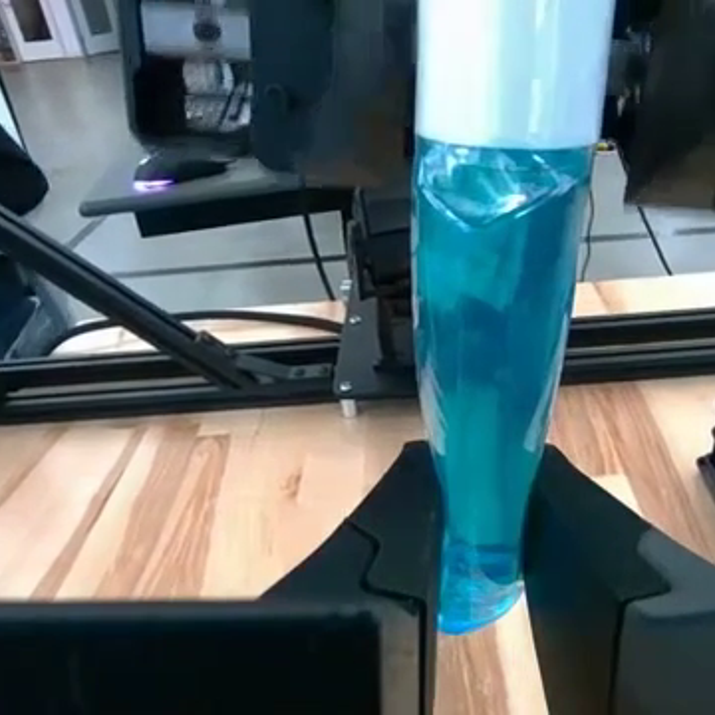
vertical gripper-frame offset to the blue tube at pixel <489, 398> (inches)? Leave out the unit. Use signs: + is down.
-0.9
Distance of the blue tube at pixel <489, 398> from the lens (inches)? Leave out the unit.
3.2
